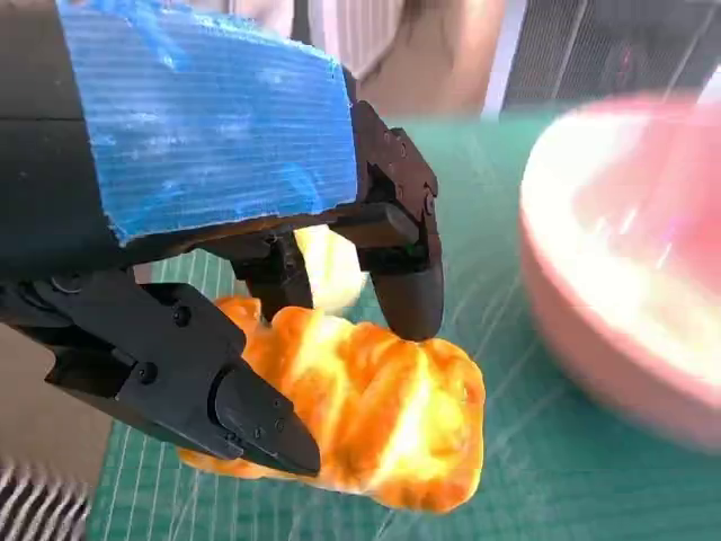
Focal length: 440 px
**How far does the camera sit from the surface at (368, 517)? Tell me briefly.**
It's about 199 mm away.

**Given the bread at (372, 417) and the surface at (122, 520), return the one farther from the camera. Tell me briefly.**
the surface at (122, 520)

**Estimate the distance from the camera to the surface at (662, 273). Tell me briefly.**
280 mm or so.

